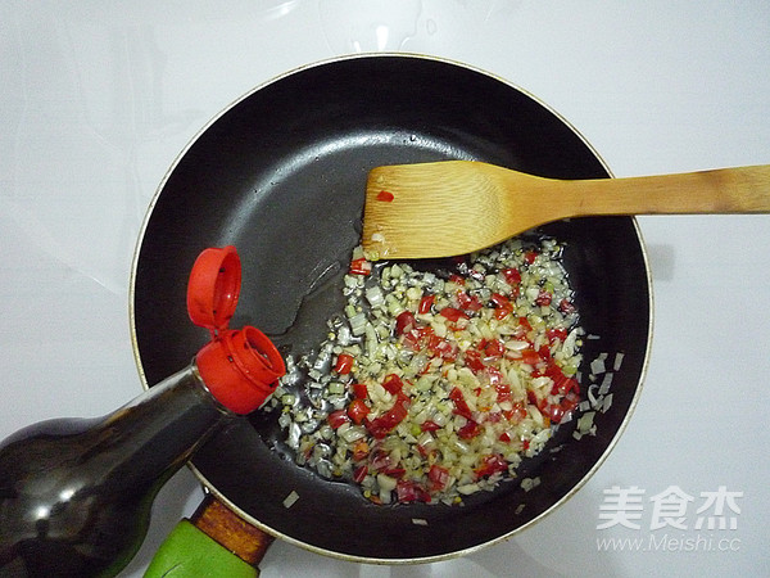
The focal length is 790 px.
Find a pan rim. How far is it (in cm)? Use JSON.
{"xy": [456, 552], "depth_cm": 35.8}
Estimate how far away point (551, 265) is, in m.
0.436
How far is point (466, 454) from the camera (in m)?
0.407
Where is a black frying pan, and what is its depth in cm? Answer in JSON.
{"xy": [317, 225], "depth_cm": 44.2}
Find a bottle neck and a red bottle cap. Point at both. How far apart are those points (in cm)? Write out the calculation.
Bottle neck: pixel (162, 428), depth ≈ 32.2 cm
Red bottle cap: pixel (230, 348), depth ≈ 31.2 cm
Offset across the image ≈ 4.4 cm
Depth offset = 32.2 - 31.2 = 1.0 cm
Straight-line distance = √(offset across the image² + depth offset²) = √(4.4² + 1.0²) = 4.5 cm
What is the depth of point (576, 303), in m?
0.434
